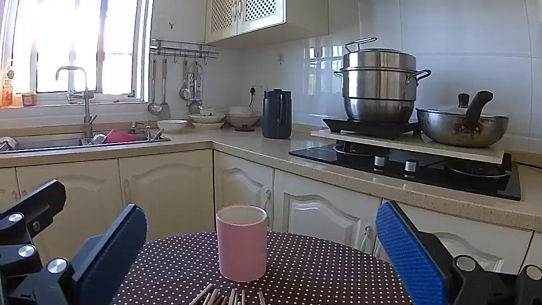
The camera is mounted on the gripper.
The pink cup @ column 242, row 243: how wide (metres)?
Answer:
0.076
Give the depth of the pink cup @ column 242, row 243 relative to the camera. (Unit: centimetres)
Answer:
39.6
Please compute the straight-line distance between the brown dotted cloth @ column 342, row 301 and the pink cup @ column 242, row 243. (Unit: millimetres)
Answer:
178
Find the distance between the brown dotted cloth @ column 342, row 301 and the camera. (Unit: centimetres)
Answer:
35.1
